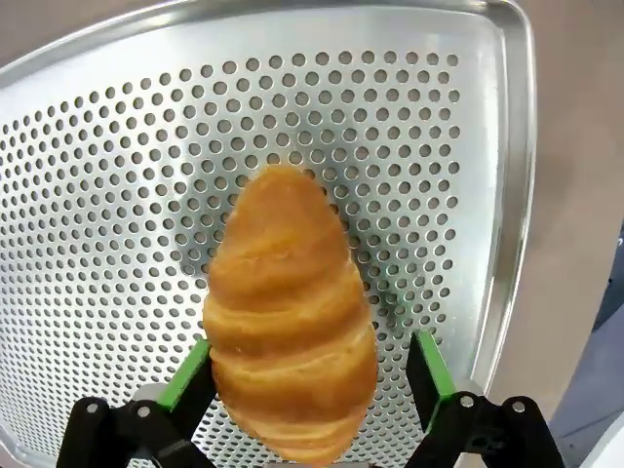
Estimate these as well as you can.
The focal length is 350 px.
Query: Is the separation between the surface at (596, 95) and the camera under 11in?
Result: yes
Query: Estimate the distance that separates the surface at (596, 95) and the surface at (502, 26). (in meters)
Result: 0.063m
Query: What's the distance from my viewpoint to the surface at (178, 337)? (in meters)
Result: 0.155m
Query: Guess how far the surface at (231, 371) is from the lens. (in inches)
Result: 4.5in
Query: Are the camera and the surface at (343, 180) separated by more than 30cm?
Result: no
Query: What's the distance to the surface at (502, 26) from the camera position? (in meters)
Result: 0.104m
